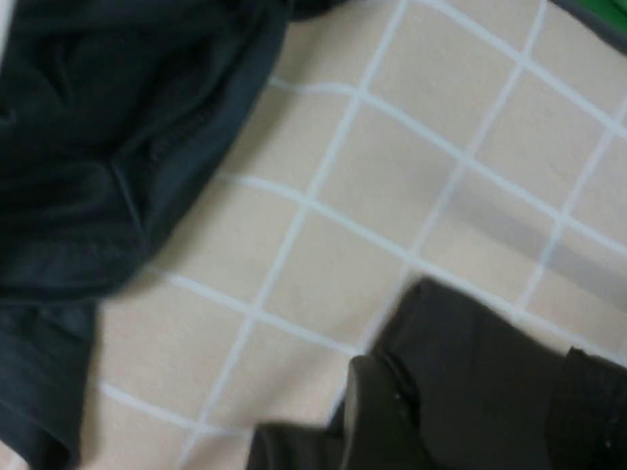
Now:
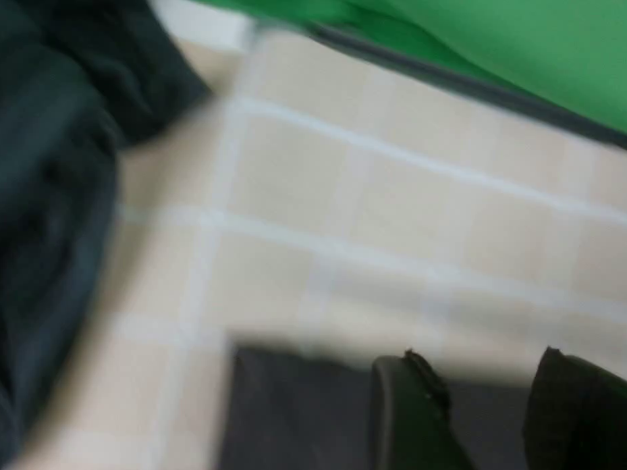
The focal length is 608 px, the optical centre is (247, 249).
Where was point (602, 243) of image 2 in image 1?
out of view
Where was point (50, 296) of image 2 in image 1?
[198, 129]
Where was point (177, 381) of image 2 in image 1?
[288, 247]
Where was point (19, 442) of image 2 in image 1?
[136, 261]
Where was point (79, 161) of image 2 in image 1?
[256, 2]
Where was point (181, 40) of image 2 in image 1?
out of view
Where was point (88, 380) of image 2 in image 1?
[207, 225]
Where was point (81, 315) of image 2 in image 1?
[219, 155]
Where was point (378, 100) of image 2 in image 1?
[537, 28]
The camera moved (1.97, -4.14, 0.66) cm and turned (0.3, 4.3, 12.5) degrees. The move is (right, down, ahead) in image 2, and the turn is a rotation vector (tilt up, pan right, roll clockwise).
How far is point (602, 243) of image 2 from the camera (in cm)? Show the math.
In image 1: out of view, so can't triangulate
Estimated depth ≈ 22.8 cm
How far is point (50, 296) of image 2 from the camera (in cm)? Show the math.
In image 1: (198, 129)
Lens distortion: small
Without the rotation = (198, 129) rotated by (-0.3, -4.3, -12.5) degrees = (127, 150)
Disparity in y = 150 - 296 = -146 px
Pixels from centre = 150 - 249 = -99 px
Depth = (focal length × move down - pixels from centre × move ahead) / disparity = (608 × (-4.14) - (-99) × 0.66) / (-146) = (-2517.12 - (-65.34)) / (-146) = -2451.78 / (-146) = 16.8 cm
